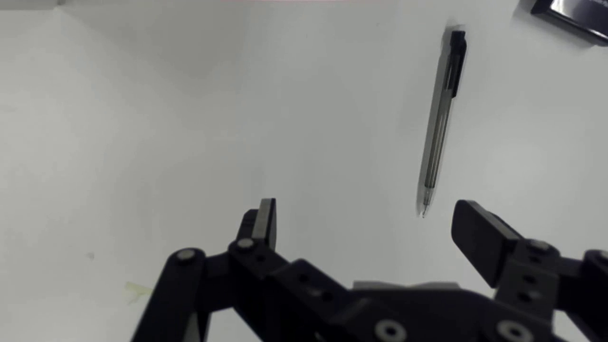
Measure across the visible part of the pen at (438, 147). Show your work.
True size ~ 14.2 cm
Opposite edges: (427, 211), (461, 31)
Apparent size = sqrt((461 - 427)**2 + (211 - 31)**2) = 183 px
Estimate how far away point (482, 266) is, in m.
0.13
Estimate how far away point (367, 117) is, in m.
0.25
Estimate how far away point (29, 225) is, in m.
0.27
